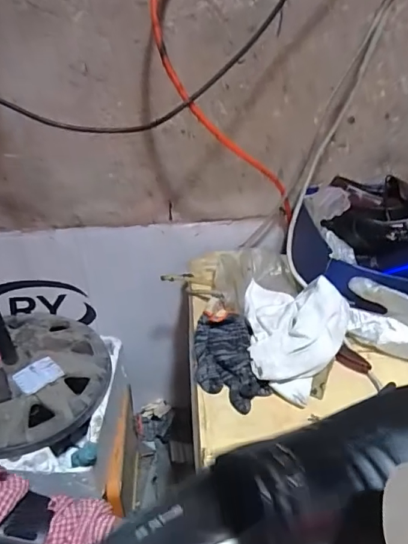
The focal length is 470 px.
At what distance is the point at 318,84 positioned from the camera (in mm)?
690

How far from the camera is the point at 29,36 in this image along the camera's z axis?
0.67m

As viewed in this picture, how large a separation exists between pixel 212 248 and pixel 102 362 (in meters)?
0.27

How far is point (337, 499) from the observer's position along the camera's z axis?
0.23m

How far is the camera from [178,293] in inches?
34.92

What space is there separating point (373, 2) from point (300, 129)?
16.6 cm

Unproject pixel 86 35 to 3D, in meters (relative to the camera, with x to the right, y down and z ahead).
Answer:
(-0.150, -0.292, 0.659)

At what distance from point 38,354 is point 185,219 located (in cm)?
33.8

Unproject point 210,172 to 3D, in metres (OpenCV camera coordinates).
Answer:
(0.011, -0.149, 0.784)

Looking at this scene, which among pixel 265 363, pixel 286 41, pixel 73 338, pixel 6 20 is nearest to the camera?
pixel 265 363

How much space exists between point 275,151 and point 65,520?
2.003 feet

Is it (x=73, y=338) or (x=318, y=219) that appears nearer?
(x=318, y=219)

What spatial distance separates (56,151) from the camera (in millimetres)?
730

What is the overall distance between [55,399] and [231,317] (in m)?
0.30

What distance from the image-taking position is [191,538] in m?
0.27

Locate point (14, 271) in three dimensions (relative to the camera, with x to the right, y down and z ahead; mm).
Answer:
(-336, 6, 847)

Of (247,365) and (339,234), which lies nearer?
(247,365)

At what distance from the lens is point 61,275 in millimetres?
859

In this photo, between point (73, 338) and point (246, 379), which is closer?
point (246, 379)

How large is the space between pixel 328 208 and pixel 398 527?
1.915 feet

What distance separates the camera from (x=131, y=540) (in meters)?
0.25

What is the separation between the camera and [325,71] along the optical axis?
26.72 inches

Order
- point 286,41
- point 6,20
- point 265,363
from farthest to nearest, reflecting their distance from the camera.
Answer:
point 286,41 > point 6,20 > point 265,363
